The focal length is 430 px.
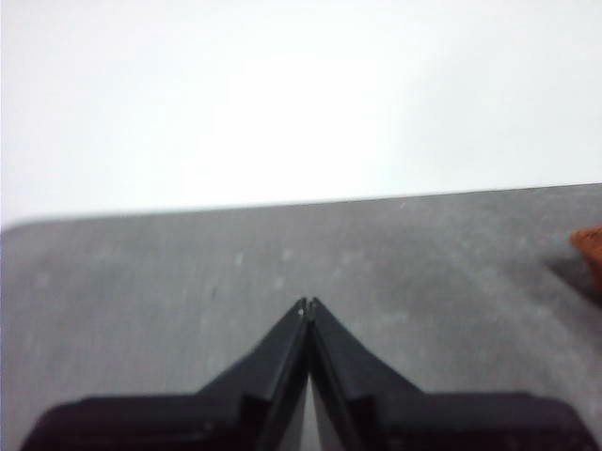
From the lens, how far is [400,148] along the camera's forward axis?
74.7 centimetres

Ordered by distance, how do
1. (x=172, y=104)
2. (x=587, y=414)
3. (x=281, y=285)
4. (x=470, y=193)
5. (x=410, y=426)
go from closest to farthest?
(x=410, y=426)
(x=587, y=414)
(x=281, y=285)
(x=172, y=104)
(x=470, y=193)

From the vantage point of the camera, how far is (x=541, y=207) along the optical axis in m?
0.745

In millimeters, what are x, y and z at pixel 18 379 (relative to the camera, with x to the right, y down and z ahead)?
(-262, 139, 386)

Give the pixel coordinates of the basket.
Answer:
[590,246]

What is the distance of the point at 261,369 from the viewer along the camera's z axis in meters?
0.088

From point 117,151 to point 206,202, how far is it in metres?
0.161

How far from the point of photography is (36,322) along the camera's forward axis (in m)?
0.462

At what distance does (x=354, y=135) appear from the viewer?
0.725m

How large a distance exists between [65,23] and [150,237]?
320 mm

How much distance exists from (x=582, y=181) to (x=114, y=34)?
2.811 feet

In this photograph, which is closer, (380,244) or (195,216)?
(380,244)

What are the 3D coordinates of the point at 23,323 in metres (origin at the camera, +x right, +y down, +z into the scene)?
(-0.306, 0.105, 0.461)

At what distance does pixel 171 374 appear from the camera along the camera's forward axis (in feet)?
1.282

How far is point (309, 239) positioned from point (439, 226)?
20.9 centimetres

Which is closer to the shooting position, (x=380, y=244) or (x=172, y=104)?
(x=380, y=244)

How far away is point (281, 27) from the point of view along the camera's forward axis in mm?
634

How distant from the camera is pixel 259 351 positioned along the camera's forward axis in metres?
0.096
